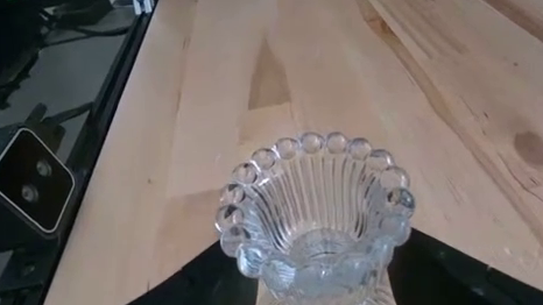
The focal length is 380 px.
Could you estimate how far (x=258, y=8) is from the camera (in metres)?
0.424

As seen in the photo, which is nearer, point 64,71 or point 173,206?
point 173,206

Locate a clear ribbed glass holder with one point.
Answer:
(315, 234)

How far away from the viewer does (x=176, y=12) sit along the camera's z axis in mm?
474

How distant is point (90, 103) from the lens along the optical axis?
1.117ft

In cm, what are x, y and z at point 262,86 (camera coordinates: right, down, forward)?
(-0.6, -5.0, 29.7)

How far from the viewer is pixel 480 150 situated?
0.648 ft

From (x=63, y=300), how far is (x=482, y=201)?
0.208 m

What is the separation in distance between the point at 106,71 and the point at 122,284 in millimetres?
265

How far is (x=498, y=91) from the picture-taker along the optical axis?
0.233 meters

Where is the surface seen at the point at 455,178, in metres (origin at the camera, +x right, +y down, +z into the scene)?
(0.094, 0.013, 0.187)

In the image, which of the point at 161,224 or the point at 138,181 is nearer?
the point at 161,224

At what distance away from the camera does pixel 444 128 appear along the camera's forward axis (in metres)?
0.217

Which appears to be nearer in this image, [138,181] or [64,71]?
[138,181]

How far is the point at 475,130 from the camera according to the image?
0.210 metres

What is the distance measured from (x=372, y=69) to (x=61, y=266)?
237 mm

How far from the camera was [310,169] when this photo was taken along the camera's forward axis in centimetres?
8.8

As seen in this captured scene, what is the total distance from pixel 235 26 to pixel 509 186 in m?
0.307
